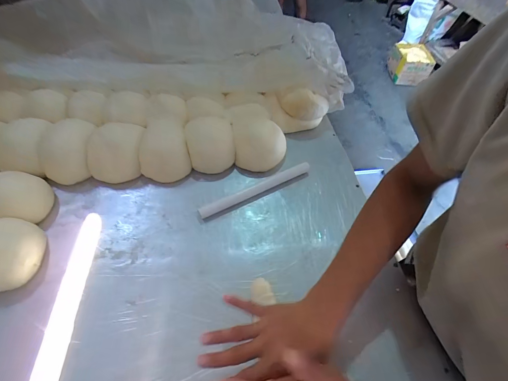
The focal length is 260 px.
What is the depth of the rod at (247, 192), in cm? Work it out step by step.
Edge pixels: (199, 215), (309, 165)
Real size ≈ 25.0 cm
Apparent size = √((309 - 199)² + (215 - 165)²) = 121 px
Distance from the camera = focal length · real size / apparent size = 260 · 25.0 / 121 = 53.7 cm
